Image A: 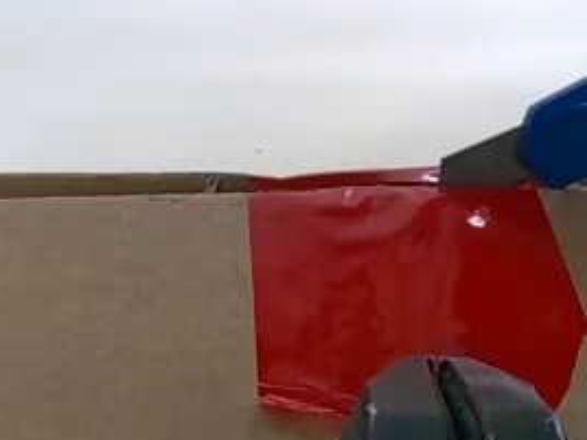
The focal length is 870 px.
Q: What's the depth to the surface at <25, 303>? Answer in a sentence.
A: Seen from the camera, the surface at <25, 303> lies at a depth of 0.122 meters.
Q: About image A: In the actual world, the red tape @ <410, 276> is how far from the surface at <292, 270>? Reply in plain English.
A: Straight-line distance, the red tape @ <410, 276> to the surface at <292, 270>: 0.017 meters.
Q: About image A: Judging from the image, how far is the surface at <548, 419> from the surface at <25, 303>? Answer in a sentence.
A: The estimated distance from the surface at <25, 303> to the surface at <548, 419> is 0.078 meters.
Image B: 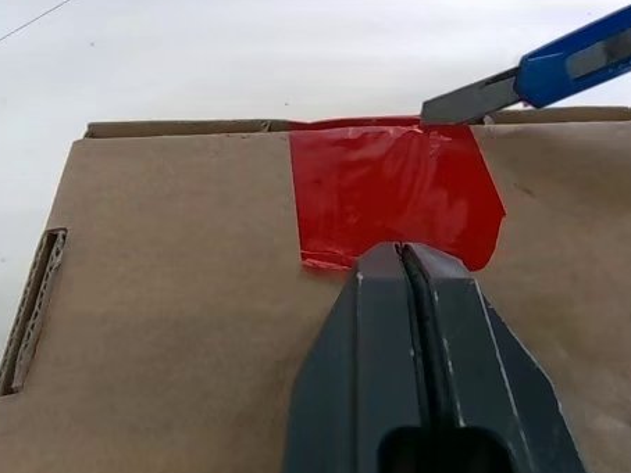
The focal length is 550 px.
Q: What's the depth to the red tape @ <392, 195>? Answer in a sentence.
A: In this image, the depth of the red tape @ <392, 195> is roughly 0.121 meters.
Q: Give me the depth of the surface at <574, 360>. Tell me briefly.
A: The surface at <574, 360> sits 0.097 meters from the camera.
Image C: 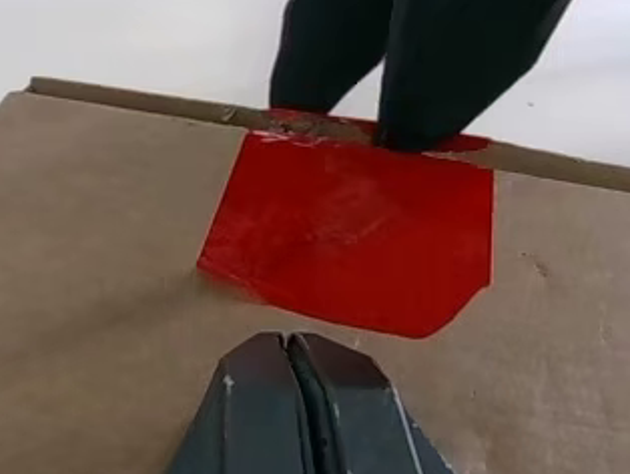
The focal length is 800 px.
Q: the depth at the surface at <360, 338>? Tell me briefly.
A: The depth of the surface at <360, 338> is 0.110 meters.
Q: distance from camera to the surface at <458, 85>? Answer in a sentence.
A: From the lens, the surface at <458, 85> is about 0.143 meters away.
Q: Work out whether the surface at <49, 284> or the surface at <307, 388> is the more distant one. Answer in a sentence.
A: Between the surface at <49, 284> and the surface at <307, 388>, the one lying at greater depth is the surface at <49, 284>.
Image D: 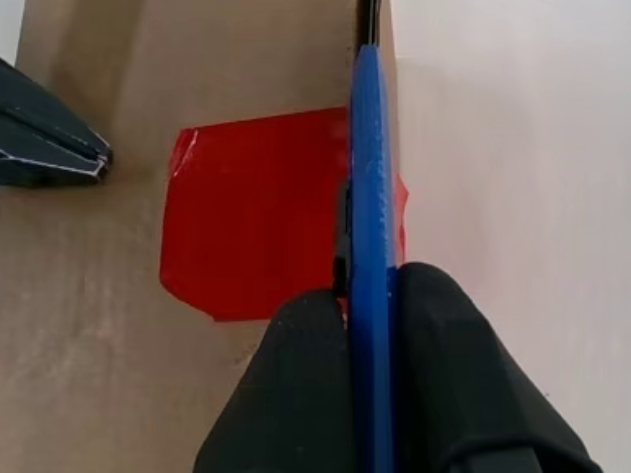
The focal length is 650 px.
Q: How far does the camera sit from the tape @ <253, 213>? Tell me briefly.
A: The camera is separated from the tape @ <253, 213> by 0.127 meters.
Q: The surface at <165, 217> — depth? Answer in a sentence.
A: The camera is separated from the surface at <165, 217> by 0.131 meters.
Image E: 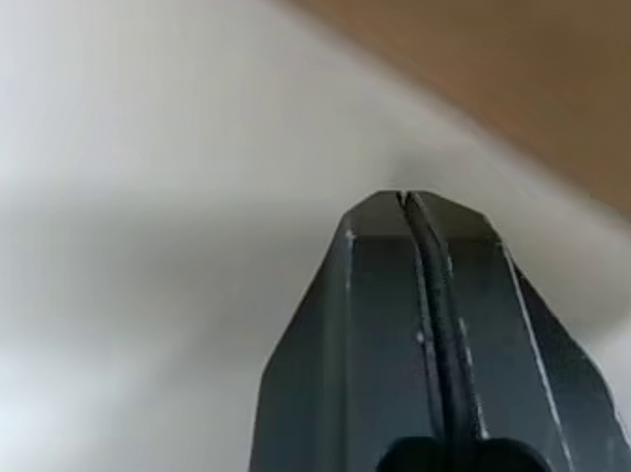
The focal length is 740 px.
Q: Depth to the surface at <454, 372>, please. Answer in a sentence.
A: From where the picture was taken, the surface at <454, 372> is about 0.062 meters away.
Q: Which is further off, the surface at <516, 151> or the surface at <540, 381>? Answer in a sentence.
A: Looking at the surface at <516, 151> and the surface at <540, 381>, the one further back is the surface at <516, 151>.
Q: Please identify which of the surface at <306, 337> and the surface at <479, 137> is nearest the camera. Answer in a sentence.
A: Between the surface at <306, 337> and the surface at <479, 137>, the lens is nearest to the surface at <306, 337>.
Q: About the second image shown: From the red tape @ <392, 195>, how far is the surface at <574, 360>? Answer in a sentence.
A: The red tape @ <392, 195> and the surface at <574, 360> are 0.050 meters apart.
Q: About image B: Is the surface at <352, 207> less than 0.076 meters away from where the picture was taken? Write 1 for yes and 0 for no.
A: 0
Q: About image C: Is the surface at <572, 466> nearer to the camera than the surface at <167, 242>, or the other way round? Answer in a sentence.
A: Looking at the surface at <167, 242> and the surface at <572, 466>, what sits nearer the lens is the surface at <572, 466>.
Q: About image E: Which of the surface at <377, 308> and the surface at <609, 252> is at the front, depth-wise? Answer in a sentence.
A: Of the surface at <377, 308> and the surface at <609, 252>, nearest the camera position is the surface at <377, 308>.
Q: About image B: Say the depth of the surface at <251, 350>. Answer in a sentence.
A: The photo places the surface at <251, 350> at a depth of 0.097 meters.
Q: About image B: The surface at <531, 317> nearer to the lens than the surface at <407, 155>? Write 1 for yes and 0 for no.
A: 1
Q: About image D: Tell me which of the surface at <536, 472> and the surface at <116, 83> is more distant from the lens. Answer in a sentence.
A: As for the surface at <536, 472> and the surface at <116, 83>, the farther away is the surface at <116, 83>.
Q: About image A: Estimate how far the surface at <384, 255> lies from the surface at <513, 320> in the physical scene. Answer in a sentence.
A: In the real scene, the surface at <513, 320> and the surface at <384, 255> are separated by 0.021 meters, point to point.
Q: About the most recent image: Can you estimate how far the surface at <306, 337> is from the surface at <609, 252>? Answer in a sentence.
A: The Euclidean distance from the surface at <609, 252> to the surface at <306, 337> measures 0.060 meters.
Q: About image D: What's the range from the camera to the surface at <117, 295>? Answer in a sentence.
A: Relative to the camera, the surface at <117, 295> sits at a depth of 0.127 meters.
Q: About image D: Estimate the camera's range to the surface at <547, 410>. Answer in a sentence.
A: From the lens, the surface at <547, 410> is about 0.064 meters away.
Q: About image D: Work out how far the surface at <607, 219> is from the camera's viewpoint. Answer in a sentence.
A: From where the picture was taken, the surface at <607, 219> is about 0.187 meters away.
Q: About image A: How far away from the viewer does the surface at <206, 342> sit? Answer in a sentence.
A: In camera coordinates, the surface at <206, 342> has a depth of 0.116 meters.
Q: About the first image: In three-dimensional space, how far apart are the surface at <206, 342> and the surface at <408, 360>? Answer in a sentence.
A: Measured in 3D, the distance from the surface at <206, 342> to the surface at <408, 360> is 0.036 meters.
